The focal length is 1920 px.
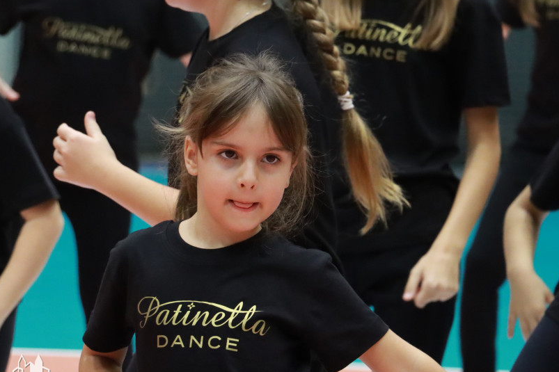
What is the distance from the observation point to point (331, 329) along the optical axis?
346cm

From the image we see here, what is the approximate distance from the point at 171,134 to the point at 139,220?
34.3 feet

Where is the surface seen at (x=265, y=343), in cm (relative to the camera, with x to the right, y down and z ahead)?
(-3, 28, 348)

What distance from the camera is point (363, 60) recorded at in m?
5.50

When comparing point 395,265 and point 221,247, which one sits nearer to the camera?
point 221,247

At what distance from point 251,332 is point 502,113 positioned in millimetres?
15594

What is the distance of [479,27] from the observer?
5.36m

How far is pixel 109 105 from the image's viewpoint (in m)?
7.37

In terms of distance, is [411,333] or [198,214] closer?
[198,214]

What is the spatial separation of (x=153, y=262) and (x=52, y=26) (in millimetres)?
3774

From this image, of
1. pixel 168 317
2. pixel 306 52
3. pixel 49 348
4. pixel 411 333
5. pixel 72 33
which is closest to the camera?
pixel 168 317

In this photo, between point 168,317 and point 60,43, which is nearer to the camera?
point 168,317

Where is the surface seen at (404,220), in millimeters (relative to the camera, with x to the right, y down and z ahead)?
(350, 96, 5400)

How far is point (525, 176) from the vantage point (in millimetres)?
7249

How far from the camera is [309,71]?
407cm

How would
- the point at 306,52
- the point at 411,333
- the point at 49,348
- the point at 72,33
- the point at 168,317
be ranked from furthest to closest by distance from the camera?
the point at 49,348 → the point at 72,33 → the point at 411,333 → the point at 306,52 → the point at 168,317

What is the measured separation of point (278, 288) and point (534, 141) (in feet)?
13.6

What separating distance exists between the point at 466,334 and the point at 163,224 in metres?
3.33

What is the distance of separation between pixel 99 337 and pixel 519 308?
77.4 inches

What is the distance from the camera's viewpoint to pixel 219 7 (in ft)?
14.2

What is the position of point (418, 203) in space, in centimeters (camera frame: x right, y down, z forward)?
(39, 5, 542)

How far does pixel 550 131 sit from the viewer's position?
24.6ft

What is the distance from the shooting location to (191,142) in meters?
3.70
